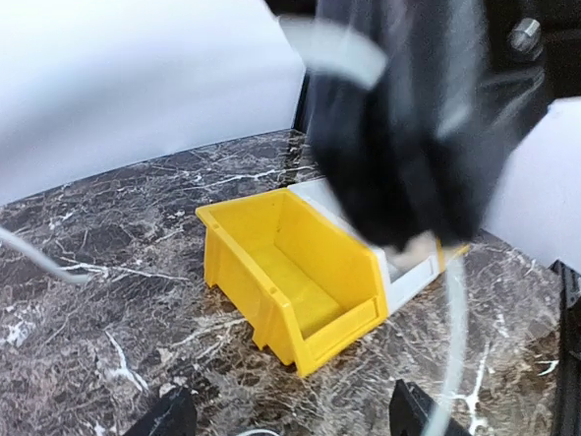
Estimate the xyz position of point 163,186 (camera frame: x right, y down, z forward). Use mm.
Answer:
(-193, -48, 488)

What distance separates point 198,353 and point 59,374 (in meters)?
0.127

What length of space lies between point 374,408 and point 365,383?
2.8 centimetres

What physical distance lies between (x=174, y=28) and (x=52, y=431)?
58.0 cm

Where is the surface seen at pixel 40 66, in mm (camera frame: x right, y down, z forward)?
(-350, -216, 351)

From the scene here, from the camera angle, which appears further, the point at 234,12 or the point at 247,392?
the point at 234,12

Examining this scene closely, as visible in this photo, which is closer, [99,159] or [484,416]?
[484,416]

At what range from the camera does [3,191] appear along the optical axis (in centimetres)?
38.2

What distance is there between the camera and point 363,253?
31.8cm

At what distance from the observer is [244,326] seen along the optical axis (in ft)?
1.022

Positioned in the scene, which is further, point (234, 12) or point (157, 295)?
point (234, 12)

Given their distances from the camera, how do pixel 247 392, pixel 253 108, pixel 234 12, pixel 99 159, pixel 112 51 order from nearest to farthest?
pixel 247 392, pixel 112 51, pixel 99 159, pixel 234 12, pixel 253 108

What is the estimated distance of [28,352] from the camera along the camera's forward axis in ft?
0.719

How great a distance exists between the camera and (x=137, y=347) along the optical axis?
10.31 inches

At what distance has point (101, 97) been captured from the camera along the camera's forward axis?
0.457 metres

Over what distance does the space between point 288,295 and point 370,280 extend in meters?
0.091

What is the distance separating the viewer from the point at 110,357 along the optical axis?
24.6cm

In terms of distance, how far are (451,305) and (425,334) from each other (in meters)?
0.076

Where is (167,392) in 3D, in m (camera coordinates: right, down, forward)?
(-0.099, 0.141, 0.236)

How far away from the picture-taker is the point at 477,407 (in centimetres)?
26.7

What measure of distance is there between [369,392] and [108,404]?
224 mm

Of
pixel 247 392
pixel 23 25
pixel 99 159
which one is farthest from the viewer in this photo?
pixel 99 159

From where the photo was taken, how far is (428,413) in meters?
0.069
